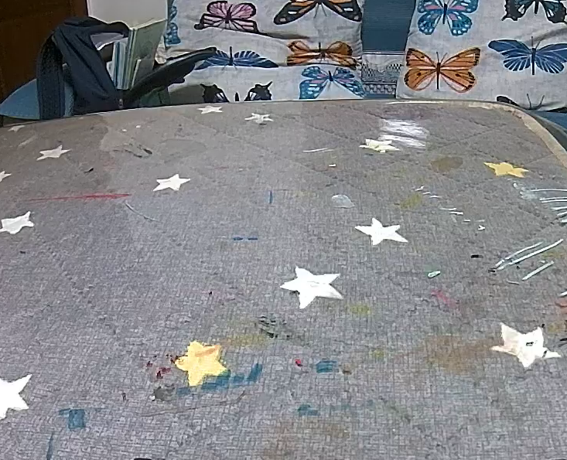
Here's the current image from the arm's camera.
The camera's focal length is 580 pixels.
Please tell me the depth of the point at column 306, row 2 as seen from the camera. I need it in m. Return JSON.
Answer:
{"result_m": 1.587}
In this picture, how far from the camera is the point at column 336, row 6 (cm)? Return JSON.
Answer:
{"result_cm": 157.2}
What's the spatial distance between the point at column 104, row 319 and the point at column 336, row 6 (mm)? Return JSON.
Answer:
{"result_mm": 1529}
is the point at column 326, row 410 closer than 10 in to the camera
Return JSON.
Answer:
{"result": true}
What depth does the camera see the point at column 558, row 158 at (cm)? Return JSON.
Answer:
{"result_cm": 34.0}
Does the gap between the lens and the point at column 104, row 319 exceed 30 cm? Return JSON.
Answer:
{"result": false}
